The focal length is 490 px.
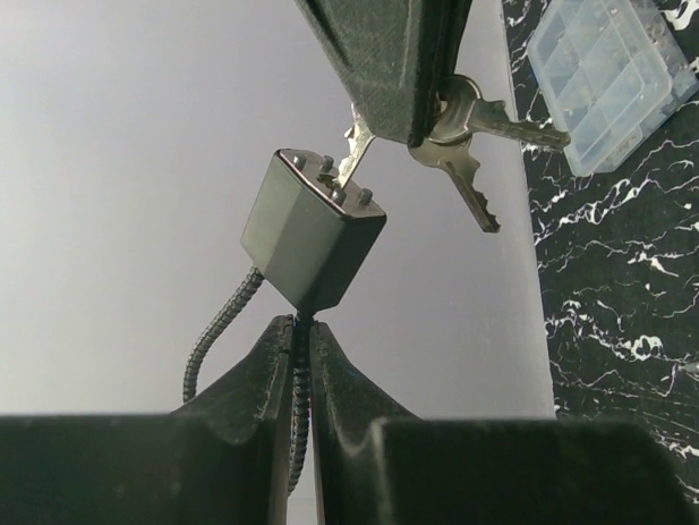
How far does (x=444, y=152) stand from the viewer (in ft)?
0.37

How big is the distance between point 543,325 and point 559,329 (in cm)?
4.9

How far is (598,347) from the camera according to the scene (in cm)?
59.6

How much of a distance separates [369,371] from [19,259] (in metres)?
0.50

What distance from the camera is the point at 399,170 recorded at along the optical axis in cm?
73.3

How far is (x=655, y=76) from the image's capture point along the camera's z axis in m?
0.45

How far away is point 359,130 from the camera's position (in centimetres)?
11.8

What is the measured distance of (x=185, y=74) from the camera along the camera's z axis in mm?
702

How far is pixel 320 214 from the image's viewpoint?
116mm

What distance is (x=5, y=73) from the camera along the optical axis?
0.66 meters

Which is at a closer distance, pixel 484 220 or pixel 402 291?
pixel 484 220

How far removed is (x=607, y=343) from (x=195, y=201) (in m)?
0.55

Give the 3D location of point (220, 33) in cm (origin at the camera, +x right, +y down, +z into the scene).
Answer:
(-19.4, -34.2, 71.9)

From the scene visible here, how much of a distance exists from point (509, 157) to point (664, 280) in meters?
0.32

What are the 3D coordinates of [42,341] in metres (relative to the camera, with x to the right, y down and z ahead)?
(-0.410, 0.106, 0.618)

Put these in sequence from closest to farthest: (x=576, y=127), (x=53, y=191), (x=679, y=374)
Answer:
(x=679, y=374)
(x=576, y=127)
(x=53, y=191)

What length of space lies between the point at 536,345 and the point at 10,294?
73.2 cm

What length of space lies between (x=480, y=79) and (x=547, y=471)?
0.83 meters

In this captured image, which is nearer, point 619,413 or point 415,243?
point 619,413

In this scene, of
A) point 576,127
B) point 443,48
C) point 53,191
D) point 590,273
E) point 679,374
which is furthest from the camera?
point 53,191

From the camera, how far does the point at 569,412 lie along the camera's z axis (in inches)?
25.88

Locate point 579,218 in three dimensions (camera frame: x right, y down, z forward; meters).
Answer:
(0.278, -0.054, 0.620)

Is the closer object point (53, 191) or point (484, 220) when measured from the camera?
point (484, 220)
